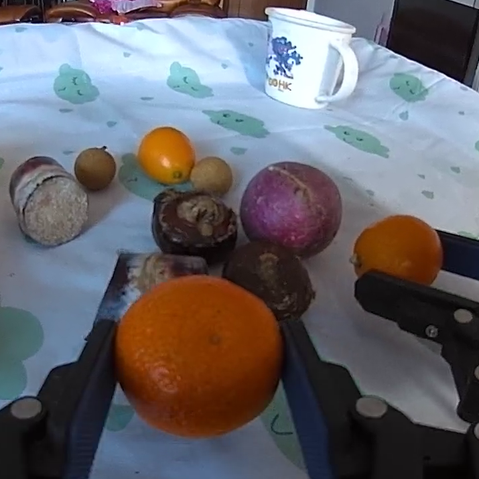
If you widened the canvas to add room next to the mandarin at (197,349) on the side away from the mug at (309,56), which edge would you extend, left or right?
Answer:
left
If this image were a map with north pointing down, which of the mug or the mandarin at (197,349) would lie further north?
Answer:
the mandarin
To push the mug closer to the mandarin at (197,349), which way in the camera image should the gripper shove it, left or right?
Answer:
left
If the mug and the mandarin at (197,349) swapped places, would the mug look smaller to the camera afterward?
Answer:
no
